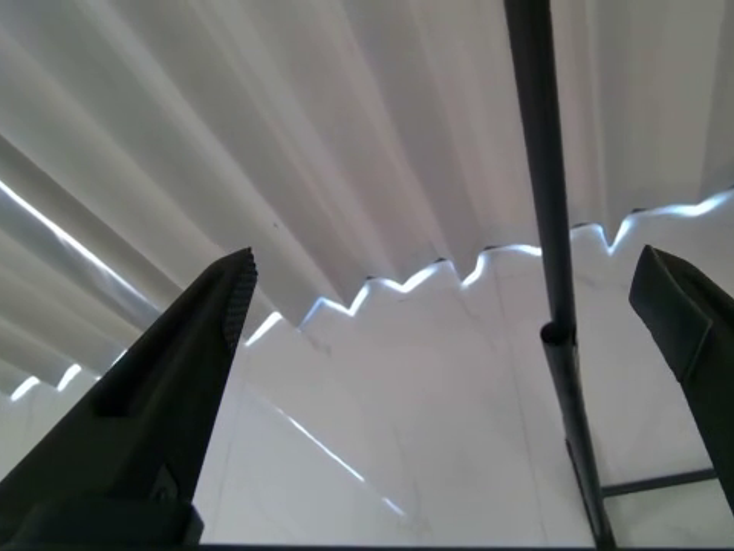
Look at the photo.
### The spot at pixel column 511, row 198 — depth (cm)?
About 127.3 cm.

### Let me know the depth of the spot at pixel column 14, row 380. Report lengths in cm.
About 182.8 cm.

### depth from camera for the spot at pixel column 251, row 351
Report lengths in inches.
About 61.9 in.

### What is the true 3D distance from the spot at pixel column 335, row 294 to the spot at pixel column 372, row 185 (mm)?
About 403 mm.

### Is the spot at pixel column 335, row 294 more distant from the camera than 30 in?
Yes.

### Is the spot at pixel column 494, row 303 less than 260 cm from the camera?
Yes.

